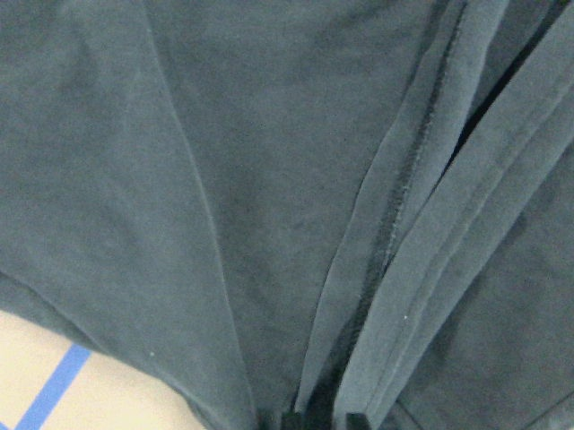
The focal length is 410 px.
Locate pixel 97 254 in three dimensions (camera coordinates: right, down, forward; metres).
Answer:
(-0.084, 0.018, 0.183)

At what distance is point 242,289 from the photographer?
0.609 ft

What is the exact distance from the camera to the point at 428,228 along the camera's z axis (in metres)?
0.175

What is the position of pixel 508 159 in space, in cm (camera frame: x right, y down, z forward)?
(9.5, -2.3, 17.8)

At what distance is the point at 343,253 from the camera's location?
0.182 metres

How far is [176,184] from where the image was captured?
184 mm

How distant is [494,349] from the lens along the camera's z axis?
0.585 ft

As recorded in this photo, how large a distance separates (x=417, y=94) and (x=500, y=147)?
0.042 metres

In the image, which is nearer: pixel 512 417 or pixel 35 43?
pixel 512 417

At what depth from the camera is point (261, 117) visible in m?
0.191

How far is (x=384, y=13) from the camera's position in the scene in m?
0.187

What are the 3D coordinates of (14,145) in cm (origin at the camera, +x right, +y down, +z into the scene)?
(-12.8, -3.2, 19.4)

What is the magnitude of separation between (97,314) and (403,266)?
0.133 m

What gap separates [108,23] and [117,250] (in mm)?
104

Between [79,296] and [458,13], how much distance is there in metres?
0.209

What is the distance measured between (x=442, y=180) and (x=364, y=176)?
33mm

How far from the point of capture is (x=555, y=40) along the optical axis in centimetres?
18.1

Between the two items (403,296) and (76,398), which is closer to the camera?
(403,296)

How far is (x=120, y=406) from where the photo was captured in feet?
0.631

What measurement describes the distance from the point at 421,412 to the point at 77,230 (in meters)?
0.172
